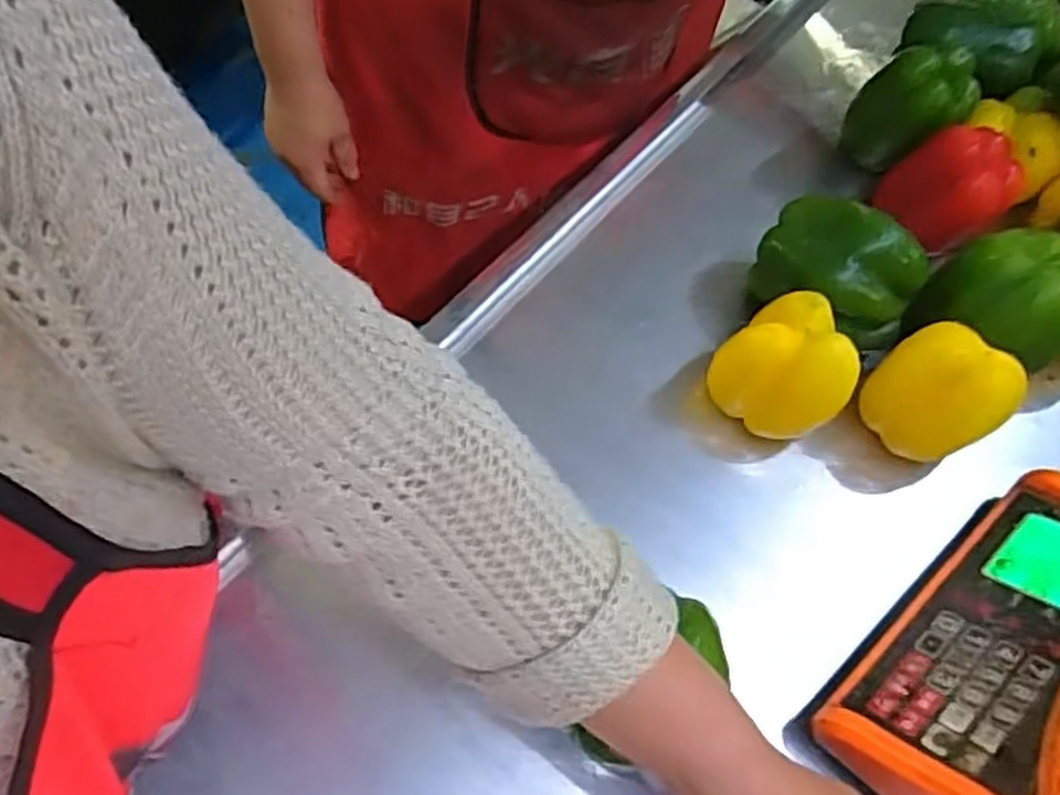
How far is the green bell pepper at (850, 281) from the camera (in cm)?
59.6
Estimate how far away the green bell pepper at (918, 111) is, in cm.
65.4
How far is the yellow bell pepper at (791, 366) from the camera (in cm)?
55.2
